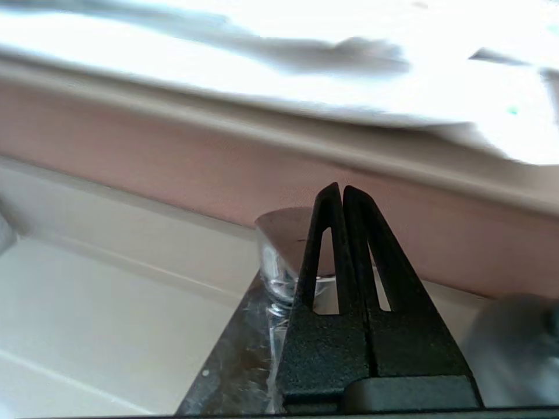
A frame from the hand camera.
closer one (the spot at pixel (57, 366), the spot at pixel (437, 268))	spot at pixel (437, 268)
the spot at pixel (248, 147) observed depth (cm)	27
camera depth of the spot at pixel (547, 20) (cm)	15
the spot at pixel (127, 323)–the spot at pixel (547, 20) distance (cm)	36
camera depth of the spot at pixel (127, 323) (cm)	34
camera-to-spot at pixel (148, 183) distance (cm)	33
